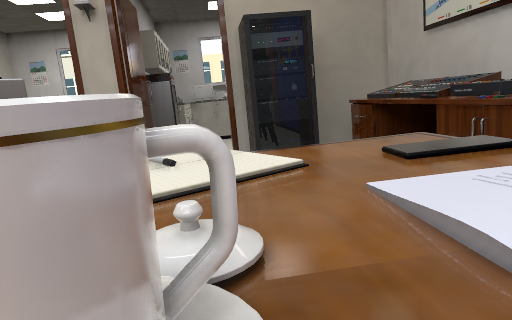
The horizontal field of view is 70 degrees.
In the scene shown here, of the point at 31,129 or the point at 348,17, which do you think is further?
the point at 348,17

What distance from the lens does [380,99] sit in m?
2.79

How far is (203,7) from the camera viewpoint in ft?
23.67

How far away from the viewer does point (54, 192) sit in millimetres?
71

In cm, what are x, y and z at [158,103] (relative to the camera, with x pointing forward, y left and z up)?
(508.5, 136.3, 79.0)

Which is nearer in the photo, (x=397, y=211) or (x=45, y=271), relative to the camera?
(x=45, y=271)

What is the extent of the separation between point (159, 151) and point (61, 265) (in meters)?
0.05

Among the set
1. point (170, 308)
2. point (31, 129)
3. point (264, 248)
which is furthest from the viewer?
point (264, 248)

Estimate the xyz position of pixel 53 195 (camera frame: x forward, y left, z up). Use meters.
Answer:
(0.071, 0.039, -0.007)

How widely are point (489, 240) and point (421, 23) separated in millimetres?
3631

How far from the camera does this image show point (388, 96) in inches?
114.63

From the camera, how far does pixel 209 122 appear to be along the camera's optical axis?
26.175 feet

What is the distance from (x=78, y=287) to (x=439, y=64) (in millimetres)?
3536

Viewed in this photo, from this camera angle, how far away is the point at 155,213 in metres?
0.33

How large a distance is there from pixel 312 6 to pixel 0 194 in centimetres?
408.7

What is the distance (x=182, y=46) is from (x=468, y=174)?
849.8 cm

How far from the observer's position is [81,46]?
3.55 metres

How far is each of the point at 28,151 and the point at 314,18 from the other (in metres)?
4.06

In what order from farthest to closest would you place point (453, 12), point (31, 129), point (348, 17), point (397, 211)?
point (348, 17) > point (453, 12) > point (397, 211) > point (31, 129)

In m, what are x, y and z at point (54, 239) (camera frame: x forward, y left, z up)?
(0.071, 0.040, -0.016)

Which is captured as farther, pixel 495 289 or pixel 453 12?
pixel 453 12

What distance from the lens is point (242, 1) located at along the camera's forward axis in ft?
12.06

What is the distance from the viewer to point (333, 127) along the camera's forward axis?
4.01 m
